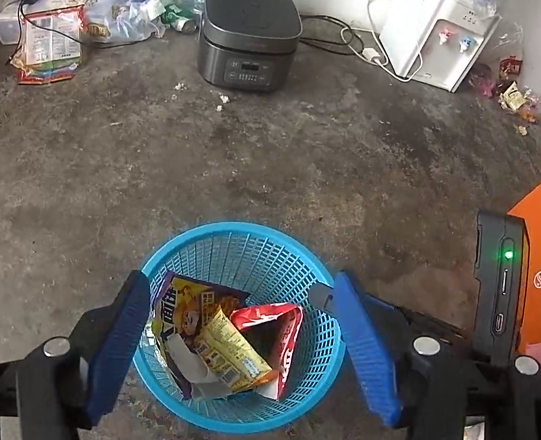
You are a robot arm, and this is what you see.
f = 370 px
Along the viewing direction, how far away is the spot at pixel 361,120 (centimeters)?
Its depth is about 92.0 centimeters.
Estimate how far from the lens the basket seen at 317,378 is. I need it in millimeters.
Depth: 400 millimeters.
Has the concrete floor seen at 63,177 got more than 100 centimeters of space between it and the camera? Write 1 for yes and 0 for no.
0
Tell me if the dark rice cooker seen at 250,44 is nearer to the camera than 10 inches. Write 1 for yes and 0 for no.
0
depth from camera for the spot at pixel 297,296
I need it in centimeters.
The camera is 48.6 centimeters from the spot at pixel 297,296.
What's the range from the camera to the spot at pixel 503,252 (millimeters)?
Roughly 158 millimeters.
